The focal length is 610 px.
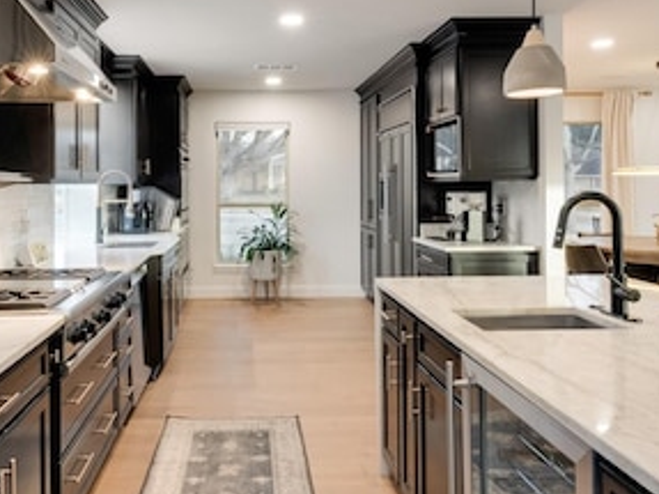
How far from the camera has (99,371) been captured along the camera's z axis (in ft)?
8.67

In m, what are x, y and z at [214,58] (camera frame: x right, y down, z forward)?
(-1.07, -1.73, 5.26)

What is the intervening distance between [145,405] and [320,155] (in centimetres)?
431

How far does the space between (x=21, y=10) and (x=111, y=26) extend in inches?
80.2

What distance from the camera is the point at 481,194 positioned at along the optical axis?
5.23 m

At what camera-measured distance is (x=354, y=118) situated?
24.3ft

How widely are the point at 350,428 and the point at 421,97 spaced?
281 centimetres

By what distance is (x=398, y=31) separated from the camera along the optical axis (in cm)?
456

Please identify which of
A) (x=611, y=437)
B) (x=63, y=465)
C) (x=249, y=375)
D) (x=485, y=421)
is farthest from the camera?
(x=249, y=375)

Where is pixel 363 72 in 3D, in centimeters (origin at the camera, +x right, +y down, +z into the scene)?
(32, -185, 625)

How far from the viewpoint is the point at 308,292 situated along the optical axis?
24.7ft

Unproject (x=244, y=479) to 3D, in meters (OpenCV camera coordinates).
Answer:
(-0.42, 1.07, 2.93)

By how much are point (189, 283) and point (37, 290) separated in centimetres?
503

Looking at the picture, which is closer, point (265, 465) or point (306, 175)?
point (265, 465)

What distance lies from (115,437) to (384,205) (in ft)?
12.3

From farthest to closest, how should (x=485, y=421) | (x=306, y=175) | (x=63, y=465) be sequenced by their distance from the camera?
(x=306, y=175)
(x=63, y=465)
(x=485, y=421)

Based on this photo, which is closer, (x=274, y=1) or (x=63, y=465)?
(x=63, y=465)

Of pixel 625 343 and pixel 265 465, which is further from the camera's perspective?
pixel 265 465

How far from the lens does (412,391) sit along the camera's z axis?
96.1 inches

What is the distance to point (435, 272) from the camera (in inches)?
188

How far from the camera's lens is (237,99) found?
23.6 ft

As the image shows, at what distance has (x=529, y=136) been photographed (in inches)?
179

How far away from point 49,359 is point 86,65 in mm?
1265
